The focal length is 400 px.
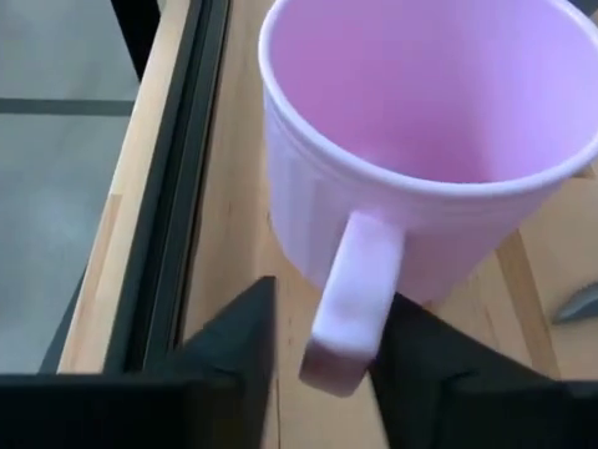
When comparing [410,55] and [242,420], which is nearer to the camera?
[242,420]

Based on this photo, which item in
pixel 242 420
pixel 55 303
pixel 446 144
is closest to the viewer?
pixel 242 420

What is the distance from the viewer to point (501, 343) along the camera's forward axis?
0.499 feet

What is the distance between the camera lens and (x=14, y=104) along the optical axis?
4.462 feet

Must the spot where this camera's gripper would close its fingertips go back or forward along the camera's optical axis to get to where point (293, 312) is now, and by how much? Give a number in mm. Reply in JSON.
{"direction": "forward", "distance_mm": 45}

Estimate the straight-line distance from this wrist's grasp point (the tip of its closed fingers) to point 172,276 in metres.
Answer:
0.07

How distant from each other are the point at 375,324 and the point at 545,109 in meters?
0.08

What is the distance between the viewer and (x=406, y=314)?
0.08m

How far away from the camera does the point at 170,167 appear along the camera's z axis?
0.17m

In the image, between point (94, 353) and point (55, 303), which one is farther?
point (55, 303)

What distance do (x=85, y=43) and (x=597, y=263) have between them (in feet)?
5.94

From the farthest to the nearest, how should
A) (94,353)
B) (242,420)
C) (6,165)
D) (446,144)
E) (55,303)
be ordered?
(6,165) > (55,303) > (446,144) > (94,353) > (242,420)

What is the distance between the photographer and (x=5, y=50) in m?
1.51

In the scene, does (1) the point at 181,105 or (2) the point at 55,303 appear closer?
(1) the point at 181,105

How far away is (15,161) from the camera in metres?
1.23

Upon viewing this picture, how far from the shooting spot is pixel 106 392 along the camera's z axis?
34 mm

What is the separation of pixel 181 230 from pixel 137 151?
0.146 ft

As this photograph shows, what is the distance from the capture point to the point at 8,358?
920 mm

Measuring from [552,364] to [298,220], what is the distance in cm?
11.2

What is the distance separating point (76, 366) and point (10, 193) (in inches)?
51.41

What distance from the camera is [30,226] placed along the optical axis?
1.11 metres

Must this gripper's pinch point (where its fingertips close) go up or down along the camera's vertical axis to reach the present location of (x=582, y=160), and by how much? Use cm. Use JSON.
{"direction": "up", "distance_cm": 3.2}

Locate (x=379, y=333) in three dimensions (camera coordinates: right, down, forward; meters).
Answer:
(0.015, 0.020, 0.076)

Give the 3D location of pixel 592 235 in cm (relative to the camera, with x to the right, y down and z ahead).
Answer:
(12.7, 0.5, 17.7)

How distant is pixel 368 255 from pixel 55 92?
1.64 m

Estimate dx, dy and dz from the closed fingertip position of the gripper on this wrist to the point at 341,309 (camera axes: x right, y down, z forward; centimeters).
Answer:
(0.2, -0.4, -3.3)

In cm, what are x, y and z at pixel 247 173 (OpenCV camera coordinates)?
(-2.4, -2.3, 18.7)
